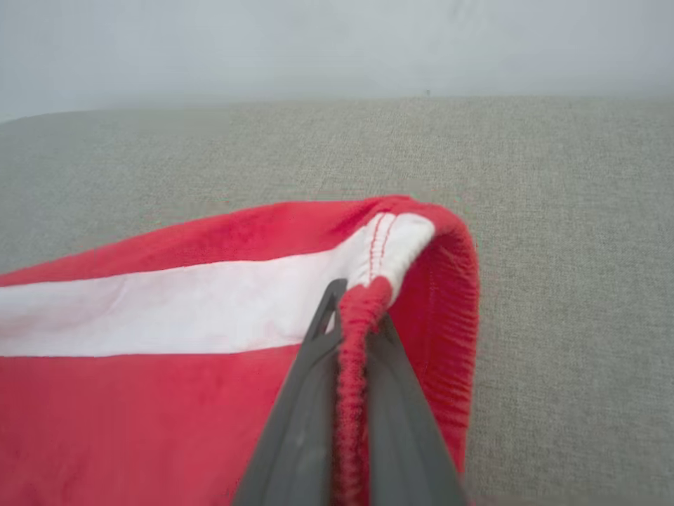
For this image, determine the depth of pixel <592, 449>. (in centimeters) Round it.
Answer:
12cm
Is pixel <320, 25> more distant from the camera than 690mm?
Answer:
no
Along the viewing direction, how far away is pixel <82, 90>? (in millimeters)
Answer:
548mm
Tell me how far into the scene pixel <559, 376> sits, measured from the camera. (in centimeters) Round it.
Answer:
13cm
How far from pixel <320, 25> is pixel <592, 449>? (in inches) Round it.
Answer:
16in
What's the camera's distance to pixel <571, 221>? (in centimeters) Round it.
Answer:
17cm
